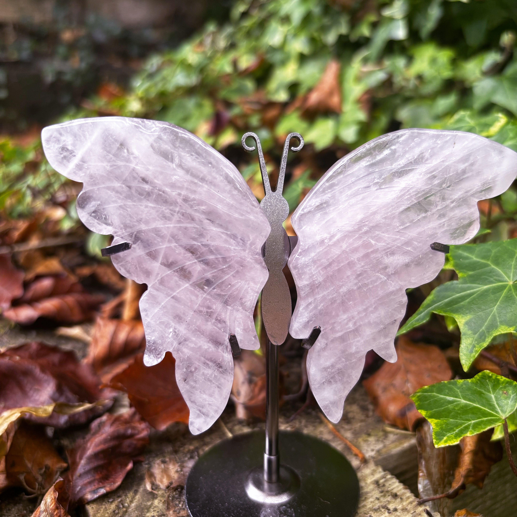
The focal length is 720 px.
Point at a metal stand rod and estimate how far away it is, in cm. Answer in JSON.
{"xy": [271, 415], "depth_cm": 28.0}
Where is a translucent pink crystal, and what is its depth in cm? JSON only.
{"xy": [174, 241], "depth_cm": 24.8}
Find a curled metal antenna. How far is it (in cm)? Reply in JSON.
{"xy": [260, 158], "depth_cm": 24.9}
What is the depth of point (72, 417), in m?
0.325
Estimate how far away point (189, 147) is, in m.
0.241
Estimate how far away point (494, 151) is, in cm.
24.5
